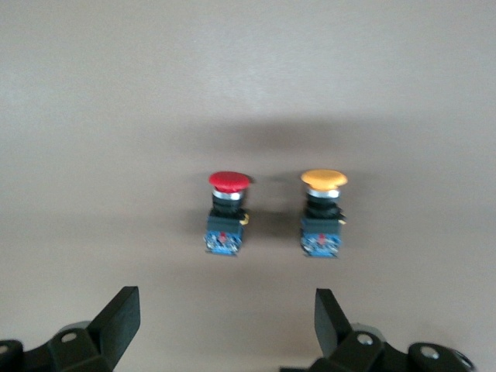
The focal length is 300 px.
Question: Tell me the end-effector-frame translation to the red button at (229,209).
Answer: 0.7cm left, 2.4cm up and 12.7cm forward

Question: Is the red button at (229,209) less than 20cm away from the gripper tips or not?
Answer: Yep

